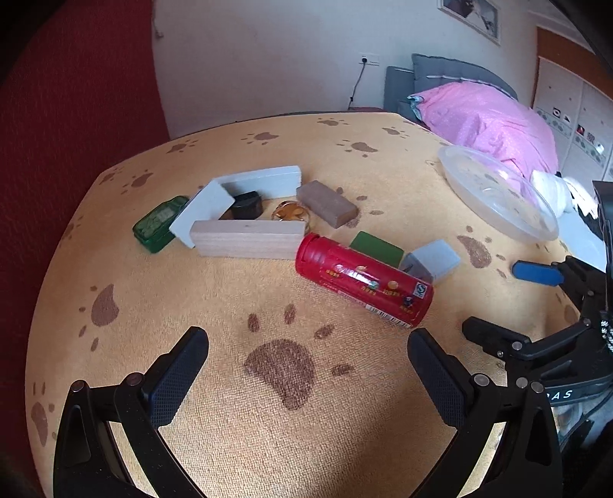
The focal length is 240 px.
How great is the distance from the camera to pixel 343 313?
0.156 m

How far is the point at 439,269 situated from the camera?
0.155 m

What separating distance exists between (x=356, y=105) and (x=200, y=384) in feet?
6.003

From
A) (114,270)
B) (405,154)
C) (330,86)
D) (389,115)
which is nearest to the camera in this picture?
(114,270)

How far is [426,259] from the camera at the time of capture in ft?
0.523

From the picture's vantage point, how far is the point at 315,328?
5.86 inches

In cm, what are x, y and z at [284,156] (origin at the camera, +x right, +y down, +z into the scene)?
(-3.1, -14.6, 30.8)

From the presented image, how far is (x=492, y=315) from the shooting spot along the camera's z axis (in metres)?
0.149

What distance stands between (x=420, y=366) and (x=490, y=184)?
384 mm

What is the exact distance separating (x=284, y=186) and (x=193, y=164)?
7.04 inches

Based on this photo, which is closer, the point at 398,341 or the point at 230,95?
the point at 398,341

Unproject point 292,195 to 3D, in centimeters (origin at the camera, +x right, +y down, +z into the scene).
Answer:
(-1.5, -6.8, 24.1)

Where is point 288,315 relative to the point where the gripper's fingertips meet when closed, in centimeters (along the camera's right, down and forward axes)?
(-1.2, 0.3, 2.4)

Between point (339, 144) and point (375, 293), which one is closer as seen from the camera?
point (375, 293)

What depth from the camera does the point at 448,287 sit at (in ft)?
0.554

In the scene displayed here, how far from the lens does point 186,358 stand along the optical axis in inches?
3.22

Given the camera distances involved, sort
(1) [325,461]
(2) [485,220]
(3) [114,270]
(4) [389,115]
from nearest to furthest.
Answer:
(1) [325,461] → (3) [114,270] → (2) [485,220] → (4) [389,115]

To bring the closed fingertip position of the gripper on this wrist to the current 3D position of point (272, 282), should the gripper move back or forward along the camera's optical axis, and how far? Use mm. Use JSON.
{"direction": "forward", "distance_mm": 42}

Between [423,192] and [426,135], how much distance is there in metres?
0.294

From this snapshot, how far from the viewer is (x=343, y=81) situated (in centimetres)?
127.7

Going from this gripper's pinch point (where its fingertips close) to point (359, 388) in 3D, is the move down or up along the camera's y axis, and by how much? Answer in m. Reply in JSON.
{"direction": "down", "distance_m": 0.041}

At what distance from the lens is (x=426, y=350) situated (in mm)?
85

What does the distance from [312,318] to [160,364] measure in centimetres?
10.2

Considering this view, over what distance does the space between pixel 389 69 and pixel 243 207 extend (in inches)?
72.13

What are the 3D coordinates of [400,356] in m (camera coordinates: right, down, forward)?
(0.060, 0.062, 0.135)

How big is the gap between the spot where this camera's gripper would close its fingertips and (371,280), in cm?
4.5

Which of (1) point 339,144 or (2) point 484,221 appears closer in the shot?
(2) point 484,221
